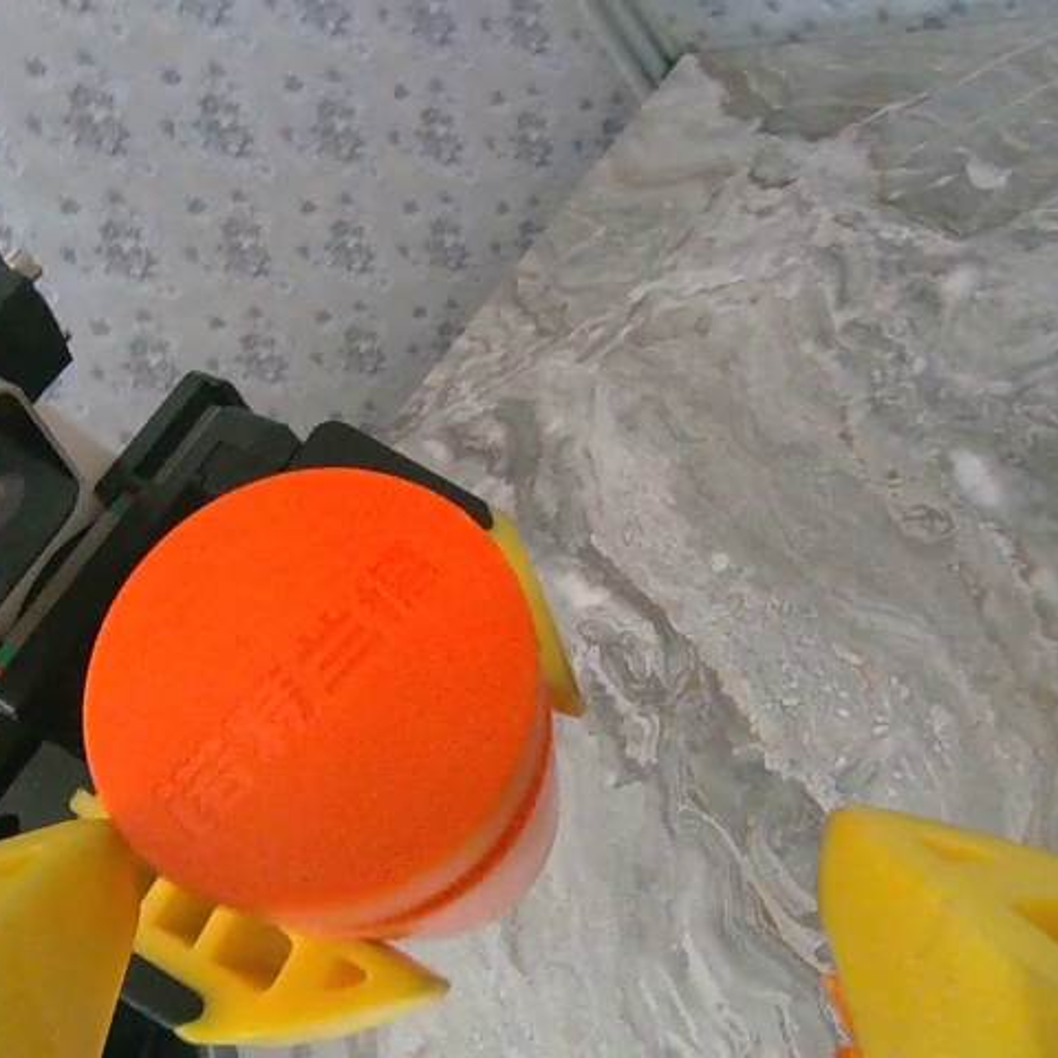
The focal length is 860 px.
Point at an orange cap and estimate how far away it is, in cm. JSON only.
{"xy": [316, 715], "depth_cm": 8.7}
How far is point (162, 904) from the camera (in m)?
0.134
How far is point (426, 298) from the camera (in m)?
0.753
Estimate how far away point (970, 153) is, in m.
0.440
